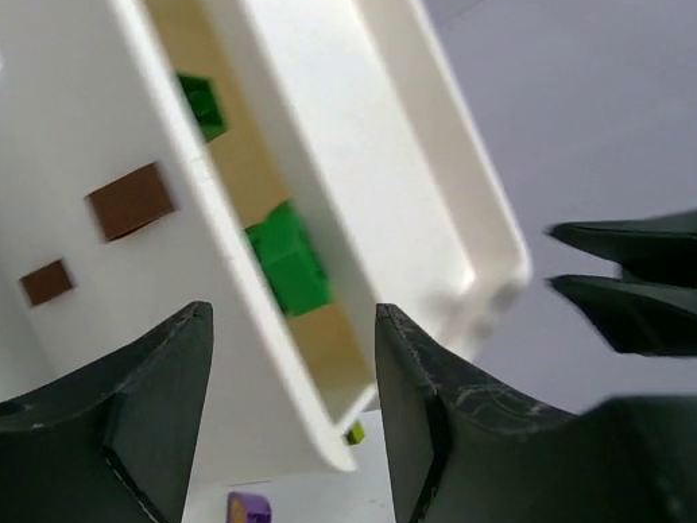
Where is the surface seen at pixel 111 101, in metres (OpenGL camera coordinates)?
(-0.093, 0.063, -0.200)

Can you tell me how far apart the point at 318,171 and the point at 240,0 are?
0.08 metres

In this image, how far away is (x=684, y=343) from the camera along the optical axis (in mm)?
281

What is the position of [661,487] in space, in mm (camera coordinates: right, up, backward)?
(19, -14, -34)

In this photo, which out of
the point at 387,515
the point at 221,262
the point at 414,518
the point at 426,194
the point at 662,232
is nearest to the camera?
the point at 414,518

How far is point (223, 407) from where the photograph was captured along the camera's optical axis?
21.9cm

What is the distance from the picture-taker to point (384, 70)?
1.240 feet

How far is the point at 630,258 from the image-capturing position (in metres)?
0.30

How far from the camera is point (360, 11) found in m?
0.37

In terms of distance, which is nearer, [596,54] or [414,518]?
[414,518]

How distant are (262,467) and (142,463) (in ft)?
0.46

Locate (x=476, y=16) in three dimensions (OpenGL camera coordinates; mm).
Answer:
(182, 350, -762)

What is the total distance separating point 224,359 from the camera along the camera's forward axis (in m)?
0.21

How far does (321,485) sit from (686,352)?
0.38 metres

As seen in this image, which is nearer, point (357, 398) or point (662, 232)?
point (357, 398)

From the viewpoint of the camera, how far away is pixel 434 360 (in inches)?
3.98

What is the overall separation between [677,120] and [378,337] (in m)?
0.71

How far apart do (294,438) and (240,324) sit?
0.05 meters

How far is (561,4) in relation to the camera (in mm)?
714

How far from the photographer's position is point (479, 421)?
0.07 m

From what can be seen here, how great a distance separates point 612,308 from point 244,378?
191 millimetres

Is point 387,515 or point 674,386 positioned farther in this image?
point 674,386

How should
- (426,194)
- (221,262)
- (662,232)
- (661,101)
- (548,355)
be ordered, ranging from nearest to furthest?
(221,262) < (662,232) < (426,194) < (661,101) < (548,355)
